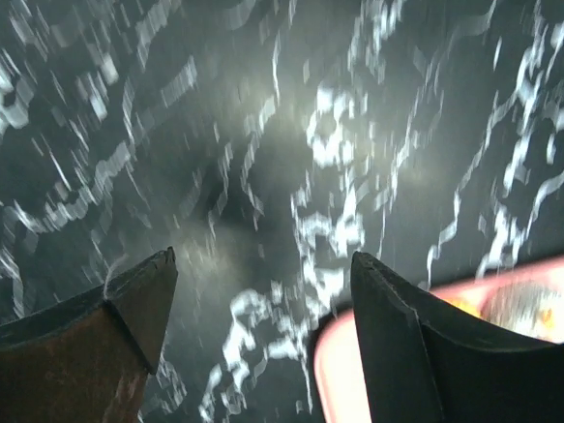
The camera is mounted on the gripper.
* **the spot at (17, 163) distance from lens (cm):** 24.3
* **depth to the spot at (200, 176) (cm):** 25.1
* **Distance (the spot at (450, 238), the spot at (381, 413)) (cm):** 18.4
* **the spot at (450, 238) z-depth (cm):** 26.7
* **camera range gap the spot at (37, 275) over the spot at (381, 413) (cm):** 14.8
* **distance the spot at (194, 317) to the spot at (17, 163) (cm):** 14.0
